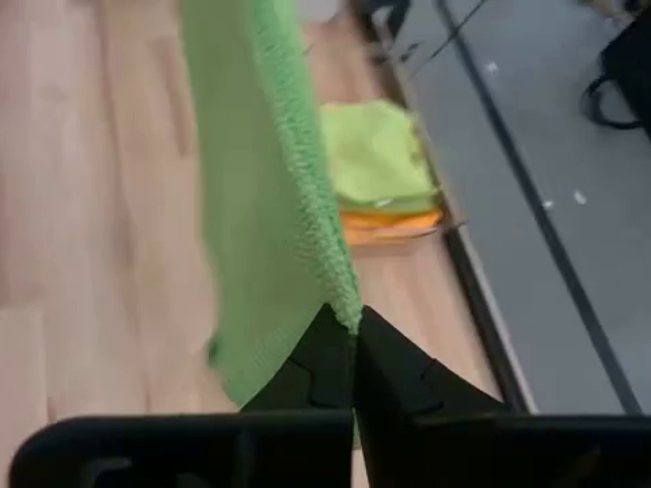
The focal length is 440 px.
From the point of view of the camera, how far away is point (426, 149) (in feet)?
2.122

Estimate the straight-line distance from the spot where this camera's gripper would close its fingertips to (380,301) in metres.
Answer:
0.451

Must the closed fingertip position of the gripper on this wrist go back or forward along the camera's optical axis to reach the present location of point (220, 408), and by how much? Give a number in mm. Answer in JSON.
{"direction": "forward", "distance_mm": 346}

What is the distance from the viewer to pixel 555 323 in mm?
1834

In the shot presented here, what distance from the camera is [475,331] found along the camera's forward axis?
1.884 ft

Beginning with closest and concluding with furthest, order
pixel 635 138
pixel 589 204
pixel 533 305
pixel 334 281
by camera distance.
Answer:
1. pixel 334 281
2. pixel 533 305
3. pixel 589 204
4. pixel 635 138

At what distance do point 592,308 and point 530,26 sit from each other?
1.675m

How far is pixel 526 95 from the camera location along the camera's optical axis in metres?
2.330

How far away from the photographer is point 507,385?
552 mm

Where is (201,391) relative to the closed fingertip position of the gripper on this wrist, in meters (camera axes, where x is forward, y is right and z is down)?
(0.347, -0.139, 0.136)

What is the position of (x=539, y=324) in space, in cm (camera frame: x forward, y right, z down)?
(181.3, 88.0, 33.3)

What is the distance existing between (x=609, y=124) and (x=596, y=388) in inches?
58.57

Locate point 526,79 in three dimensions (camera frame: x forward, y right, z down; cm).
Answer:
(238.2, 108.7, -89.0)

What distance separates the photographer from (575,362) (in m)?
1.787

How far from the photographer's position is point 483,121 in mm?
2181

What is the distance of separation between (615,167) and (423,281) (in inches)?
88.85

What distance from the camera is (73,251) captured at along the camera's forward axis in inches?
18.71

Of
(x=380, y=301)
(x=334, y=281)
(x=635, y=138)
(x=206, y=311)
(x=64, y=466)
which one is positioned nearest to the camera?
(x=64, y=466)

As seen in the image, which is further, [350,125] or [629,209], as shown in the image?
[629,209]

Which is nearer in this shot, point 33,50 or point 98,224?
point 98,224

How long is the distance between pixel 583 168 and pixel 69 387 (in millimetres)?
2446

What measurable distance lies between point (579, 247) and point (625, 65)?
1072 mm

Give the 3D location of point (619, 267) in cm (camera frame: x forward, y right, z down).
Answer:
(204.6, 136.3, 11.1)

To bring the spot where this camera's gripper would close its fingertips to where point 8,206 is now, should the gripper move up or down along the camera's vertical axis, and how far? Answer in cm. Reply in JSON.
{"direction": "up", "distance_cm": 6.1}

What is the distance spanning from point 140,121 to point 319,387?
57.6 cm

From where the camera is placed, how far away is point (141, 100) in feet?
1.870
